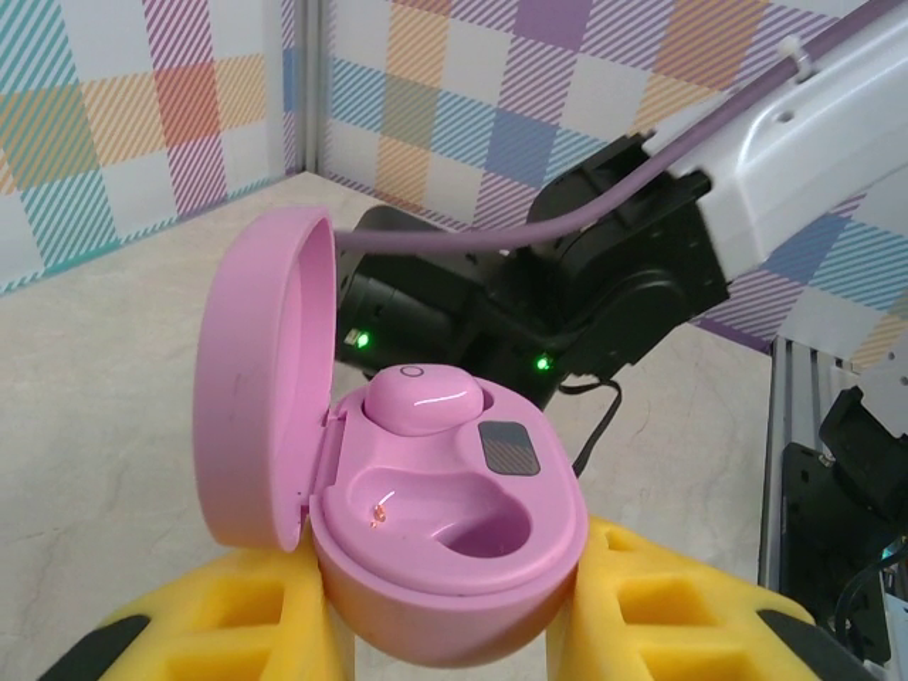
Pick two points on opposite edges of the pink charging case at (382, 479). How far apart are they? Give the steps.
Actual size ≈ 5.9 cm
Opposite edges: (205, 313), (542, 629)
Apparent size = sqrt((542 - 205)^2 + (629 - 313)^2) = 462 px
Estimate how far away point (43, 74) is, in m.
0.52
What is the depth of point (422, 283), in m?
0.22
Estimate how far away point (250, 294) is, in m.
0.07
